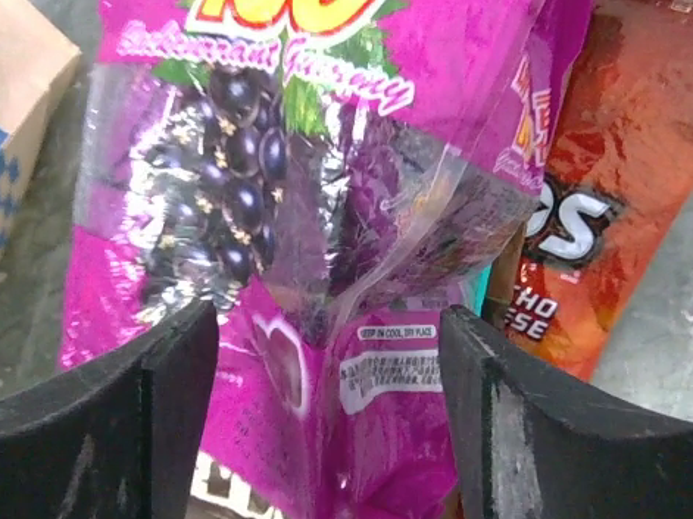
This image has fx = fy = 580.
Q1. Find a red-orange packet. Give the pixel, then the depth in millimetres.
A1. <620, 206>, 198 mm

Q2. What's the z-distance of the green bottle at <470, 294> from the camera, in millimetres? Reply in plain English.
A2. I can't see the green bottle here.

Q3. The spot at <539, 147>: more than 300 mm from the lens or not? Return a boolean.
A3. False

Q4. purple packet visible? Return a boolean.
A4. True

